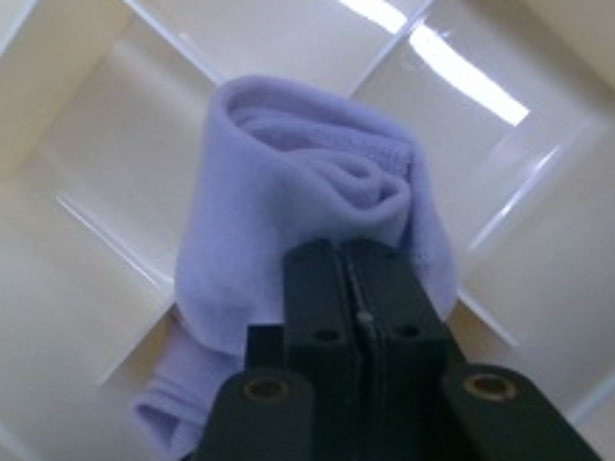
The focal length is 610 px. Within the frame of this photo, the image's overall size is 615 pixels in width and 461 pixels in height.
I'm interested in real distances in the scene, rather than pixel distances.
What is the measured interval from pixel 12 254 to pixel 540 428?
120mm

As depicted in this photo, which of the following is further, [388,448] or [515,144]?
[515,144]

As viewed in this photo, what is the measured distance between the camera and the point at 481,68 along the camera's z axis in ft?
0.52

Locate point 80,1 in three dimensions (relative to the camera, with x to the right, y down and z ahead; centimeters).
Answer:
(-4.8, -4.8, 12.7)

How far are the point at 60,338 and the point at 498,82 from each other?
0.12 meters

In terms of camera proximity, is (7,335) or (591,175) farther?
(591,175)

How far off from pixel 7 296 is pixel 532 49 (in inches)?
5.36

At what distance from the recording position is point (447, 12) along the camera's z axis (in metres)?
0.15

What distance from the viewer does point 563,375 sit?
100 mm

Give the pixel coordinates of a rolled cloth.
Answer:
(310,200)

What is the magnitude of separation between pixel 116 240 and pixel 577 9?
0.13 meters

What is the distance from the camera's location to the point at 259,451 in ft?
0.19

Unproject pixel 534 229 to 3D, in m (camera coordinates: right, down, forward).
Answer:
(0.056, 0.000, 0.154)

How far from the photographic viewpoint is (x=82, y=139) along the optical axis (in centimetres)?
16.3

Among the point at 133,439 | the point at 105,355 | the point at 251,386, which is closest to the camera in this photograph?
the point at 251,386

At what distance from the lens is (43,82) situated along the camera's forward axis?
140 millimetres

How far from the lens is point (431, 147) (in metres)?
0.16

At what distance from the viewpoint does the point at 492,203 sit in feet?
0.53
